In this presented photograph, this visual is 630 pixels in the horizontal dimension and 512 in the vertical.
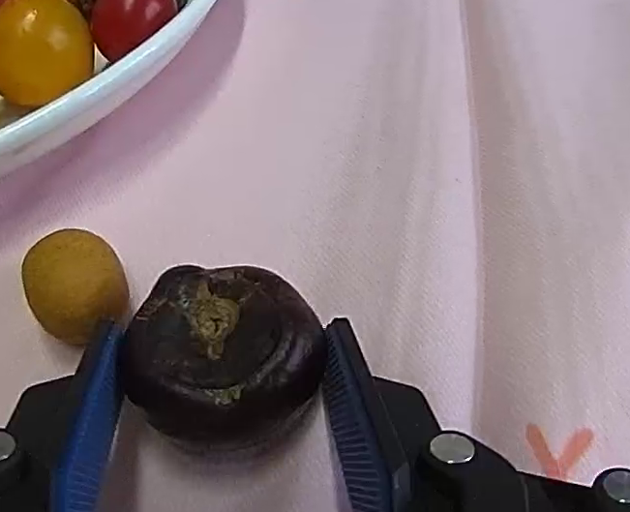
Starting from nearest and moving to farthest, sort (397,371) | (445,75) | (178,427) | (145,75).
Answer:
(178,427), (397,371), (145,75), (445,75)

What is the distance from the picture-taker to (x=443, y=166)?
0.173m

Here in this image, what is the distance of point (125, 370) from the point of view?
4.36 inches

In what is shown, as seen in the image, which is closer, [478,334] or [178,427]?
[178,427]

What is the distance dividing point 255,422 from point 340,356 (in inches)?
0.79

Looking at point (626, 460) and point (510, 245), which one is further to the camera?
point (510, 245)

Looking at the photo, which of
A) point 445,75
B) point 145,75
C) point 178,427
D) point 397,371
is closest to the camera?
point 178,427

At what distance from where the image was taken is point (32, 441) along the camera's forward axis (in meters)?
0.079

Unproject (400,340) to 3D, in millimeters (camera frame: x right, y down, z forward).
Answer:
(20, 20, 139)

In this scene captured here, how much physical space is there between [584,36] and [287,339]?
0.174m

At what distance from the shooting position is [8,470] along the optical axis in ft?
0.231

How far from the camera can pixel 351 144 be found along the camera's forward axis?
181 mm

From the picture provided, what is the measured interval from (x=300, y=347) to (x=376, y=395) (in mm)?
21

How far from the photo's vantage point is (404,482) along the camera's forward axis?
0.079 metres

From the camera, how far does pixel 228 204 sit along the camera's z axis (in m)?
0.168

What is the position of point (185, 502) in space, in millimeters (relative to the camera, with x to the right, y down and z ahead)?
(-26, 54, 119)

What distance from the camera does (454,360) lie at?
13.5 cm

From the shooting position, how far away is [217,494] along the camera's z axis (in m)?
0.120

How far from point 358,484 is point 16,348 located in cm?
9.8

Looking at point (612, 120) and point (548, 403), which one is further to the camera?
point (612, 120)

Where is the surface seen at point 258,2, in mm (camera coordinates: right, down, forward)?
(-22, -105, 231)

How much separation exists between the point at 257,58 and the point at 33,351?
5.10 inches
